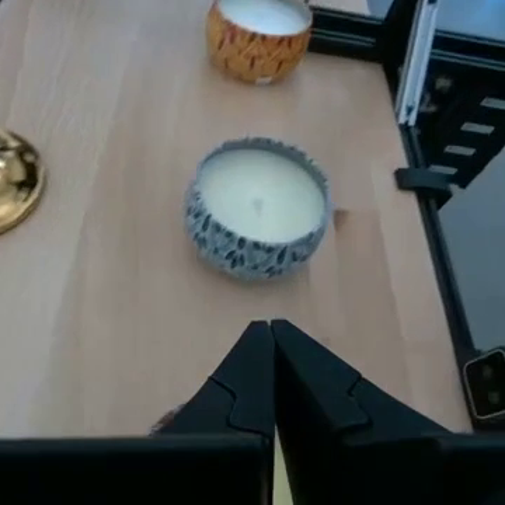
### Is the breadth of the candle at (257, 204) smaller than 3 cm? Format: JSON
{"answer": false}

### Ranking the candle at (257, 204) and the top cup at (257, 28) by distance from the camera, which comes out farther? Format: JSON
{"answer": "top cup"}

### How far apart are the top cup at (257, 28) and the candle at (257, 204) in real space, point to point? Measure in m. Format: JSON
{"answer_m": 0.122}

